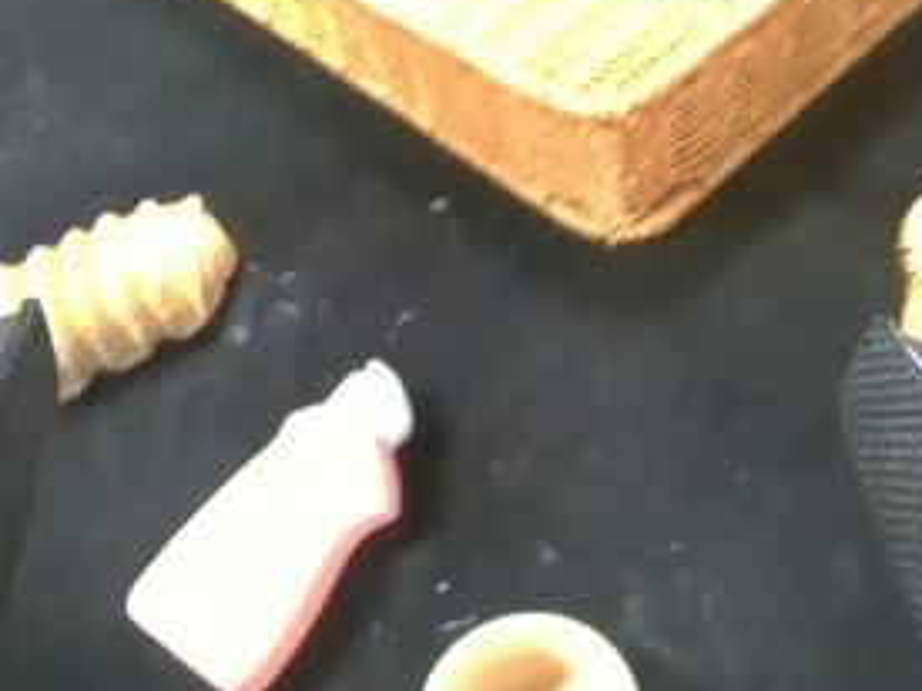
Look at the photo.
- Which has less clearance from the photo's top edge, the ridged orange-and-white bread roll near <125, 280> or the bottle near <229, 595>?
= the ridged orange-and-white bread roll
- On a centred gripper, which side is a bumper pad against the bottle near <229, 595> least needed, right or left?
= right
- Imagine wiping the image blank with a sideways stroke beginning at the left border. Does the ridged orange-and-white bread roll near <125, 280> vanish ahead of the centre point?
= yes
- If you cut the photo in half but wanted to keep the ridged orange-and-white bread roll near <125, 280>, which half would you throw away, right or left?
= right
